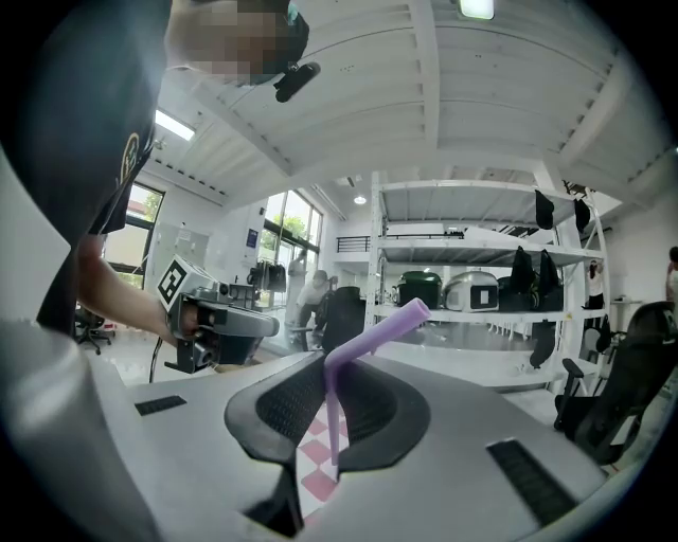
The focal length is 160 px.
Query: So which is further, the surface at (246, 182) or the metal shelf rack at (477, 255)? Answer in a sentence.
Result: The surface at (246, 182) is deeper.
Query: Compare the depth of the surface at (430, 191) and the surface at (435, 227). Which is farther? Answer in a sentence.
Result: The surface at (435, 227) is deeper.
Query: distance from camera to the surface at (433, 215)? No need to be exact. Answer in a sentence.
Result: The surface at (433, 215) sits about 4 ft away.
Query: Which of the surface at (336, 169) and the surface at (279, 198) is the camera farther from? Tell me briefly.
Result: Farther: the surface at (279, 198)
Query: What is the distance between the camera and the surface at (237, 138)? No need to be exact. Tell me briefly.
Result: Close to 5 ft.
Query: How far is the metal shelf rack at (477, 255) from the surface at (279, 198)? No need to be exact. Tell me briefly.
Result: Best guess: 16 ft.
